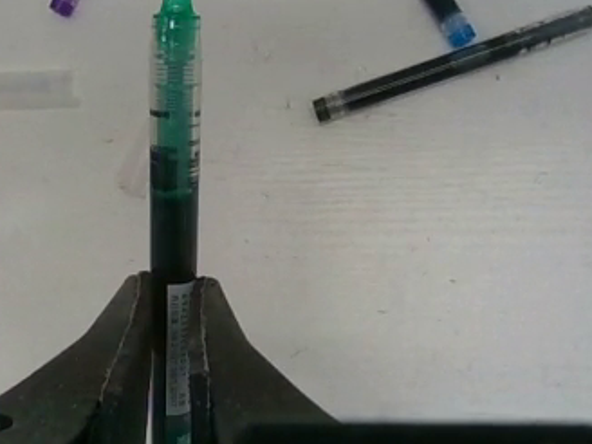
Q1. What is the depth value of the spot at (175, 69)?
A1. Estimated at 4.9 inches.

Q2. Let me know whether the spot at (439, 289) is farther from the camera than 20 inches. True or false?
A2. false

Q3. Straight-line distance, the spot at (83, 322) to the spot at (47, 224)?
A3. That's roughly 1.8 inches.

Q4. How far is the spot at (121, 199) from where the picture was taken?
A4. Looks like 11.6 inches.

Q5. How far does the camera sit from the spot at (134, 320)?
A5. The depth is 4.5 inches.

